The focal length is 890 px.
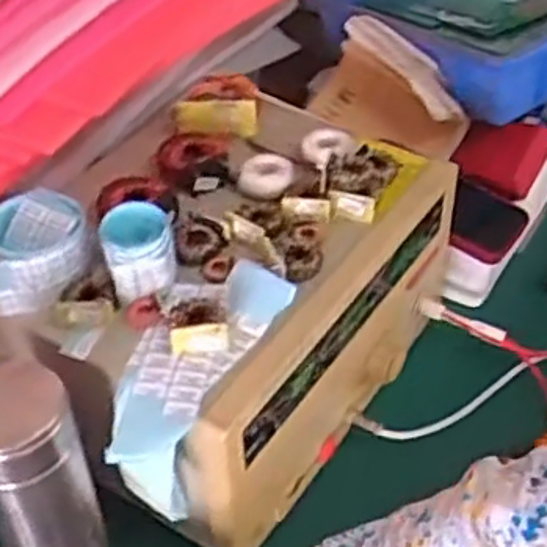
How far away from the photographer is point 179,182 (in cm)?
66.6

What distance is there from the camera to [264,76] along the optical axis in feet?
2.98

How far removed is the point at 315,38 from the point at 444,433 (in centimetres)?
54.3

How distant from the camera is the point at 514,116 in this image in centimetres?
81.8

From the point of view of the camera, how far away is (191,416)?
527 mm

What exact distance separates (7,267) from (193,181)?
0.529 ft

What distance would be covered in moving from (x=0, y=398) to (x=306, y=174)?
288mm

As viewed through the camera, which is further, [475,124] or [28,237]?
[475,124]

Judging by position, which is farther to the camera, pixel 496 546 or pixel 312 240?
pixel 312 240

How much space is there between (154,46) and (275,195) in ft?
0.79

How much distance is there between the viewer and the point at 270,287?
1.903ft

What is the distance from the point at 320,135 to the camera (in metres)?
0.69

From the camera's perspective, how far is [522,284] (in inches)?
31.39

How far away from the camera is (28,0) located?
0.63 m

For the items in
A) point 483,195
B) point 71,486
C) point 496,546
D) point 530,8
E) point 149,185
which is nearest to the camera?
point 496,546

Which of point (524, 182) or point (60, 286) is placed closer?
point (60, 286)

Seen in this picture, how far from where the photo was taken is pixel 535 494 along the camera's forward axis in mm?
349

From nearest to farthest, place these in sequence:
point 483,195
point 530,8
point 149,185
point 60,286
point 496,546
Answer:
point 496,546, point 60,286, point 149,185, point 483,195, point 530,8

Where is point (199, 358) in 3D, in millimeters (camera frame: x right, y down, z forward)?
(-45, 52, 554)

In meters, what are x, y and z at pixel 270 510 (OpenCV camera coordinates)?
(-0.002, 0.163, 0.619)

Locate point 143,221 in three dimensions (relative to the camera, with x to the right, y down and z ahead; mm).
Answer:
(-84, -34, 583)

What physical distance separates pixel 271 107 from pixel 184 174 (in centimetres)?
14.1

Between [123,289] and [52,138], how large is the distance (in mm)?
157
